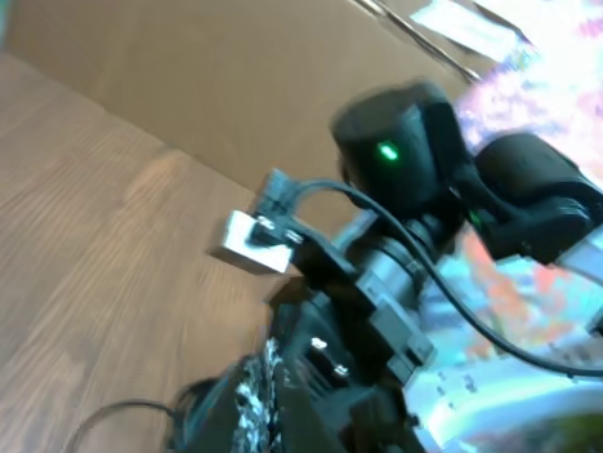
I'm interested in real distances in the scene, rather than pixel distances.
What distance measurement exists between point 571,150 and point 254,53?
2.089 ft

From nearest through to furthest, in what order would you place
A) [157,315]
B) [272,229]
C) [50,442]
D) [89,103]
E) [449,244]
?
[272,229]
[449,244]
[50,442]
[157,315]
[89,103]

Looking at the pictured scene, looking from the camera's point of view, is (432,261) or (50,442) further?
(50,442)

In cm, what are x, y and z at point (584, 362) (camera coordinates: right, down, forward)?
(26.1, 12.5, 40.4)

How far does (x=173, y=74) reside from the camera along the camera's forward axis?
79.7cm

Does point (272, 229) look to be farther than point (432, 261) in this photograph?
No

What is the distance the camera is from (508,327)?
117.2 cm

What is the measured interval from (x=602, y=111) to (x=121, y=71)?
905 mm

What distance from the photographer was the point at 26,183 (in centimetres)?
57.6

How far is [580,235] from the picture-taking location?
280 millimetres

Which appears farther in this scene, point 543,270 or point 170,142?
point 543,270

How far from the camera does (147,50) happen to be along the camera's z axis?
77.3 cm

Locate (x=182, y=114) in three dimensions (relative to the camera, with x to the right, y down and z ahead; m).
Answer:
(-0.245, -0.229, 0.840)

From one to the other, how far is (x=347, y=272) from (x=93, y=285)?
0.42 meters

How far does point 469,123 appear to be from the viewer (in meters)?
0.83

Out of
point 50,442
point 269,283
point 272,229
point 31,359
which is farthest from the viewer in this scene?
point 269,283

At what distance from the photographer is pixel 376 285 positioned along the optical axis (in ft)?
0.75

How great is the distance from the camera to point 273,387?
0.250 ft

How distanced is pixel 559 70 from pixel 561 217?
0.64 meters

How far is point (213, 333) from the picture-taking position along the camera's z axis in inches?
23.11

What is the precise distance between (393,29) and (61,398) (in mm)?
743

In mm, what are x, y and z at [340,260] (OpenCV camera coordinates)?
(22, 19, 244)

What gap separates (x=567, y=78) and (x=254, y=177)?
611 millimetres
